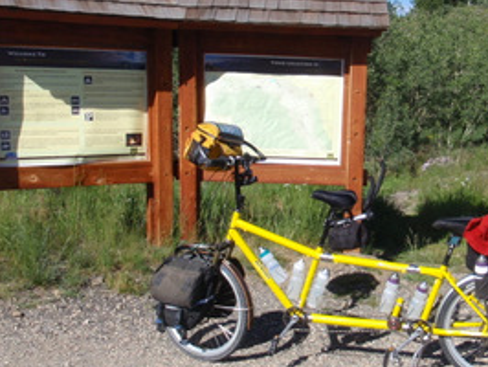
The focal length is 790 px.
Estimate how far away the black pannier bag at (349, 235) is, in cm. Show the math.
Opposite edges: (327, 235), (367, 235)
Physical size ≈ 26.7 cm
Size in the image = 367 - 327 = 40 px
Distance from the camera = focal length × physical size / size in the image = 790 × 26.7 / 40 = 527.3 cm
